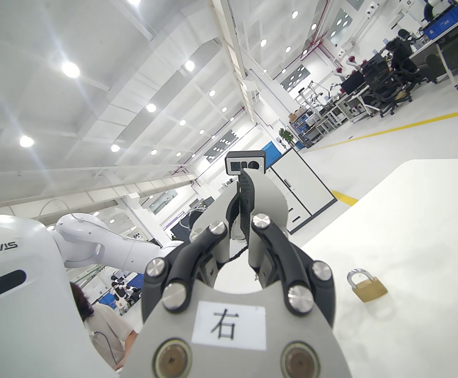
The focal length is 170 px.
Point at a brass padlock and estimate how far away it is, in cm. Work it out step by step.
Pixel: (371, 289)
Endpoints: (355, 293), (374, 277)
Apparent span = √((374 - 355)² + (293 - 277)²) = 25 px
Physical span ≈ 3.9 cm
Depth = focal length × physical span / apparent span = 170 × 3.9 / 25 = 26.5 cm
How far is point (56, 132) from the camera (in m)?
3.106
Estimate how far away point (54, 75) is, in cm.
235.5
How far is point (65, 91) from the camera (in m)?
2.733
